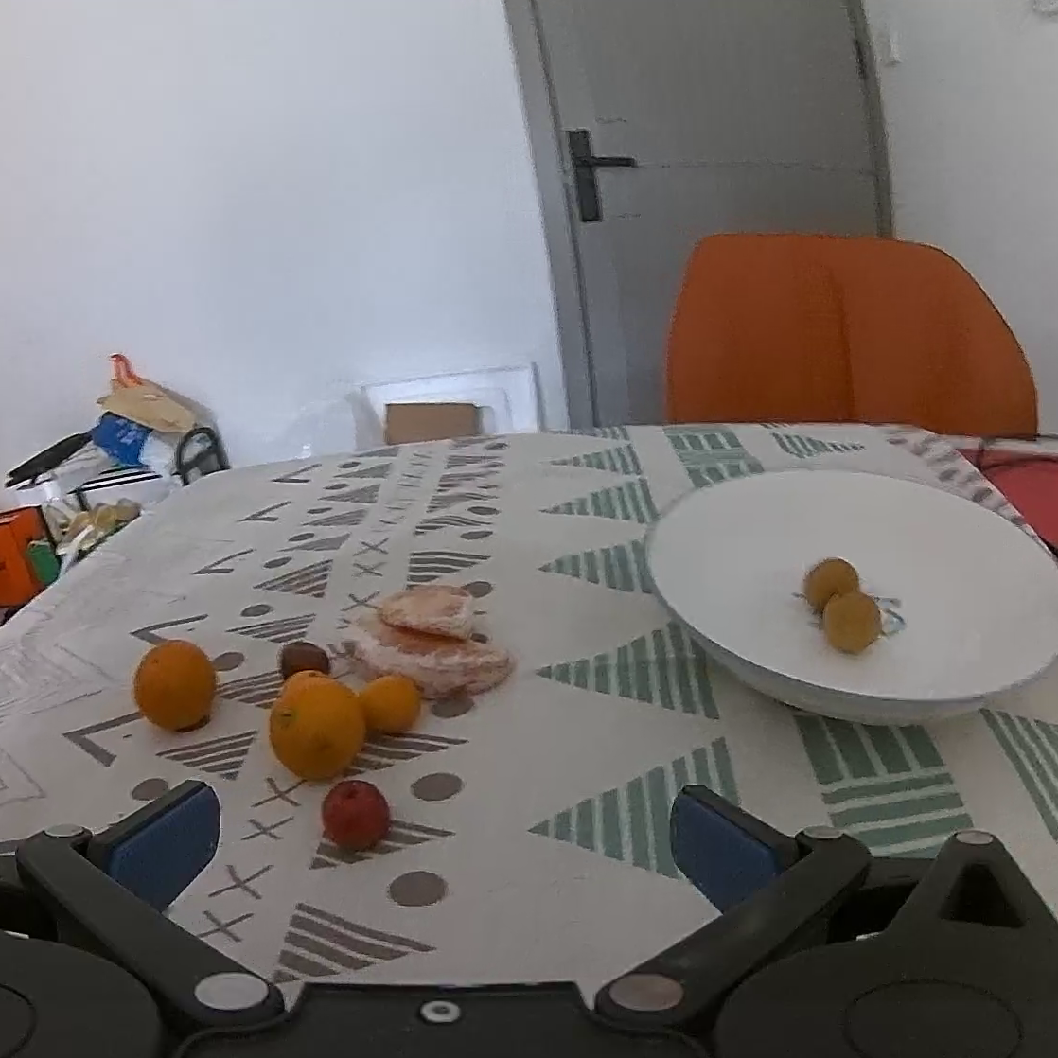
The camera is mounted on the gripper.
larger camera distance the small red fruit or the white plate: white plate
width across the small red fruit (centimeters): 2.4
